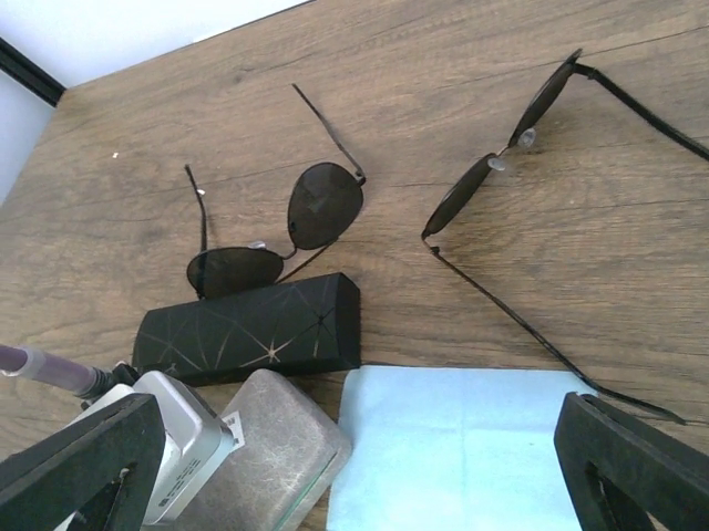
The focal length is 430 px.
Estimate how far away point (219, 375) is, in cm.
27.7
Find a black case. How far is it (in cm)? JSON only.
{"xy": [296, 326], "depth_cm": 25.2}
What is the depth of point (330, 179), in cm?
28.5
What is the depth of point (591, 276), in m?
0.228
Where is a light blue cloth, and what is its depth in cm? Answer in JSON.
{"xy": [454, 454], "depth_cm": 22.0}
